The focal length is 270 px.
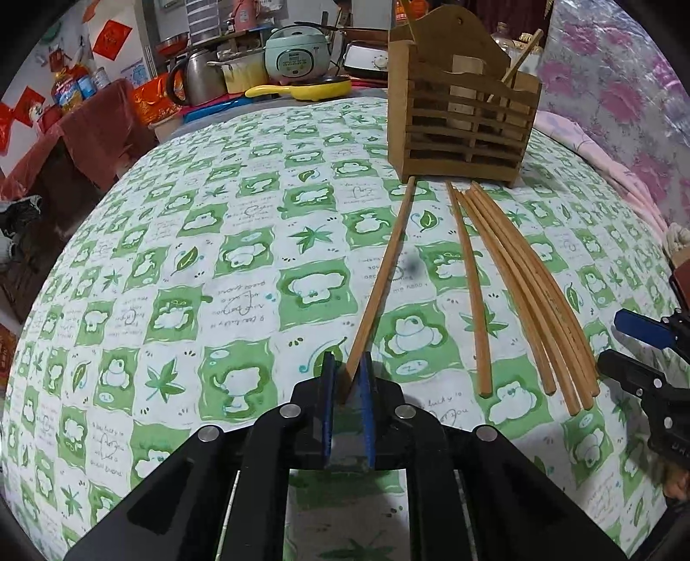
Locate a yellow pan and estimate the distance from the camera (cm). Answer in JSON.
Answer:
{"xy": [315, 89], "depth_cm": 46.9}

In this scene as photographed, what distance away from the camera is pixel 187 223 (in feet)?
0.668

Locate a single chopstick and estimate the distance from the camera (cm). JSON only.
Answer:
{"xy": [470, 285], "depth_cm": 15.6}

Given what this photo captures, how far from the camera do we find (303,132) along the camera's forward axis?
326 mm

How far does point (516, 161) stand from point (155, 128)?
207.8 centimetres

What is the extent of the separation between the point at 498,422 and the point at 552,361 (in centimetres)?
5.6

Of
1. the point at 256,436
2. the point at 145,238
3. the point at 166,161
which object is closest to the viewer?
the point at 256,436

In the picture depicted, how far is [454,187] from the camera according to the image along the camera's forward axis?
0.230 metres

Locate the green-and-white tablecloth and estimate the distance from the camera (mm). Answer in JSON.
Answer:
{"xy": [242, 259], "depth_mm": 173}

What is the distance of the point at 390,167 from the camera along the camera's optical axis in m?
0.252

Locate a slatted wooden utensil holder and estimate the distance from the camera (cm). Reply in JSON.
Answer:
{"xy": [462, 125], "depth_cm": 19.1}

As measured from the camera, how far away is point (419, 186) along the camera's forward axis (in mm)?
228

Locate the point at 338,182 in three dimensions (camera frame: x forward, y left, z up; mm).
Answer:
(231, 8, 104)

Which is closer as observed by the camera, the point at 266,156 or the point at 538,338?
the point at 538,338

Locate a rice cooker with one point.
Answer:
(298, 56)

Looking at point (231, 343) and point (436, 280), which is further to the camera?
point (436, 280)

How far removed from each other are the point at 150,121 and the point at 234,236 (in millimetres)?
2008

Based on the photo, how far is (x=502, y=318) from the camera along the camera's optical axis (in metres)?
0.143

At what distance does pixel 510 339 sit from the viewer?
134 millimetres

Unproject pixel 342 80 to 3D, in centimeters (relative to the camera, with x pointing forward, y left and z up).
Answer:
(48.5, 0.9, 51.1)

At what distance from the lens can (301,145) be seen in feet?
0.971

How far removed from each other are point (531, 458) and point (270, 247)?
0.683 ft

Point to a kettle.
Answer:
(199, 82)
